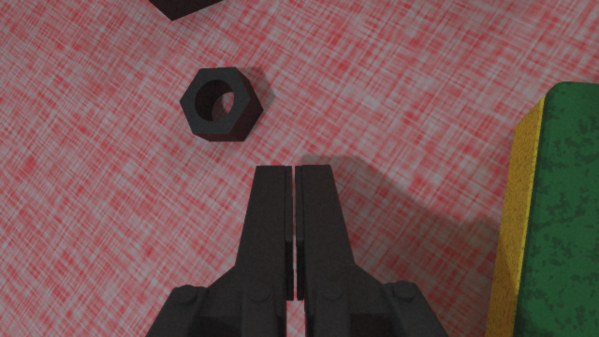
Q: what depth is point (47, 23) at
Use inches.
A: Depth: 7.7 in.
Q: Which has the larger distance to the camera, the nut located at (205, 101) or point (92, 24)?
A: My answer is point (92, 24).
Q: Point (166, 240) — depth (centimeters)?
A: I'd say 15.8 cm.
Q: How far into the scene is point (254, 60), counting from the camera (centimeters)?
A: It's roughly 16.1 cm from the lens.
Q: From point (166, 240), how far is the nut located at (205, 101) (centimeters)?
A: It comes to 5.8 cm.
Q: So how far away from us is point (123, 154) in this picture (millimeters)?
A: I'd say 171 mm.
